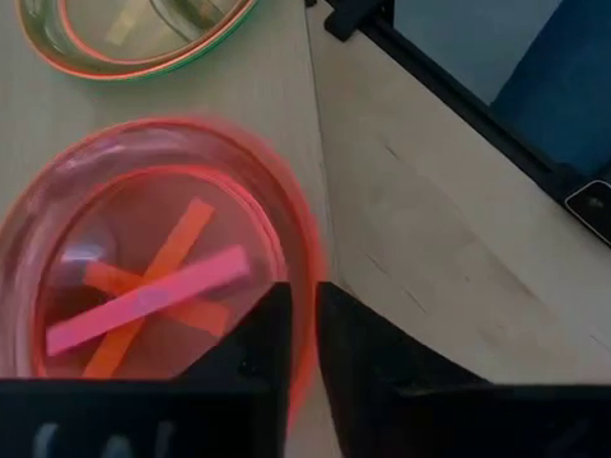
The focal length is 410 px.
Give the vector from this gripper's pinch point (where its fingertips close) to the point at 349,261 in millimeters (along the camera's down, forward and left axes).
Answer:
(4, 204, -31)

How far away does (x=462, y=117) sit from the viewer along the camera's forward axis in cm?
32.7

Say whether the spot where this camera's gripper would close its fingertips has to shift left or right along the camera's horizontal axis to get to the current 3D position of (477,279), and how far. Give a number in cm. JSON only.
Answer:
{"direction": "right", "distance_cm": 11.8}

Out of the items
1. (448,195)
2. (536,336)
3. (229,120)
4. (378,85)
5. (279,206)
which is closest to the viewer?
(279,206)

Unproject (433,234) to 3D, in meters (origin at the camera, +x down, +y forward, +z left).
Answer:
(0.004, 0.309, -0.093)

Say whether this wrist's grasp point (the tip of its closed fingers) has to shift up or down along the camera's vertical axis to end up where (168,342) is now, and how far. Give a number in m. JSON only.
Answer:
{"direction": "down", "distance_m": 0.027}

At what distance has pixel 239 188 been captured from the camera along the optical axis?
0.171 metres

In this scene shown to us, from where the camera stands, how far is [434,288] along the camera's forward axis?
0.984 ft

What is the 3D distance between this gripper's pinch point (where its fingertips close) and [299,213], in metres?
0.063

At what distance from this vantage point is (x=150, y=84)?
0.212 meters

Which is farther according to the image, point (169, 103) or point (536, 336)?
point (536, 336)

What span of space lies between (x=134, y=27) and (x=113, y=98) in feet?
0.139

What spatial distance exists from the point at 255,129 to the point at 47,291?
0.123 meters

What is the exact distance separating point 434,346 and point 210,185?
20.0 cm

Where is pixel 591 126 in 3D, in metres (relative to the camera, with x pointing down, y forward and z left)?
(-0.075, 0.315, -0.207)

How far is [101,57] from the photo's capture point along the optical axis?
0.706 ft

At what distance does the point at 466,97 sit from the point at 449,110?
15mm

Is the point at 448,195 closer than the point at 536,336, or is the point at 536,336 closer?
the point at 536,336

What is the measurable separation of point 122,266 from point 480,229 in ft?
0.797

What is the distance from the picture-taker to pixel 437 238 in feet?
1.011

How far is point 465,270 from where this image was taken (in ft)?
0.984

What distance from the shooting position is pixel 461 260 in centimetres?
30.2

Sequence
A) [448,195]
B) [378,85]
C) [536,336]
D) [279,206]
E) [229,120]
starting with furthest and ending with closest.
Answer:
[378,85], [448,195], [536,336], [229,120], [279,206]

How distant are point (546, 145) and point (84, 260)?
315mm

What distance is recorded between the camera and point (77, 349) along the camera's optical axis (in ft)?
0.563

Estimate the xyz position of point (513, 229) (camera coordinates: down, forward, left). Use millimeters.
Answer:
(1, 302, -146)

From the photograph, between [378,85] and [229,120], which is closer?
[229,120]
